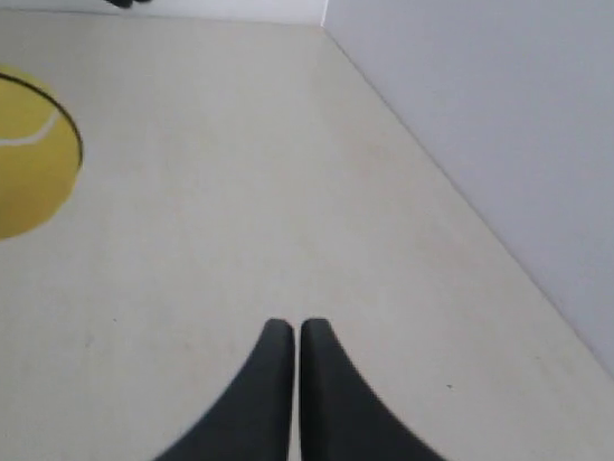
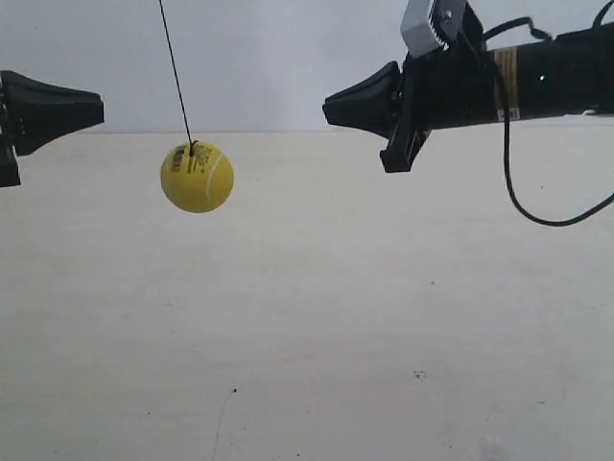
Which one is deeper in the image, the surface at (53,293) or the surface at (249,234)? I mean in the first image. The surface at (249,234) lies farther out.
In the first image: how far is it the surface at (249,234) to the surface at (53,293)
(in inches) Looks like 6.5 inches.
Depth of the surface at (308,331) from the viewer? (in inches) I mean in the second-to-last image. The depth is 4.3 inches.
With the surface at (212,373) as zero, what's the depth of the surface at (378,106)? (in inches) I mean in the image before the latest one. It's 14.2 inches farther away.
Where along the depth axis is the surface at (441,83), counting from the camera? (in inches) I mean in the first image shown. Somewhere near 24.8 inches.
